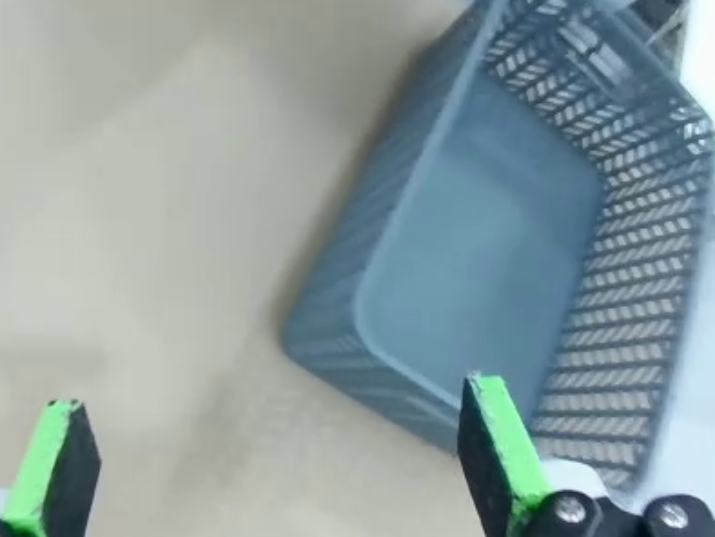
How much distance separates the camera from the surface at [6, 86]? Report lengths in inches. 13.6 in
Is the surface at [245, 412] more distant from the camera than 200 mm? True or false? True
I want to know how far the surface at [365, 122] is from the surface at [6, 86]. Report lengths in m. 0.243 m
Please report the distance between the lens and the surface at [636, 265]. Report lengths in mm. 470 mm
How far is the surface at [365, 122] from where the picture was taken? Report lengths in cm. 45.8 cm
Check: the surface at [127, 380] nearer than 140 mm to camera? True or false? False
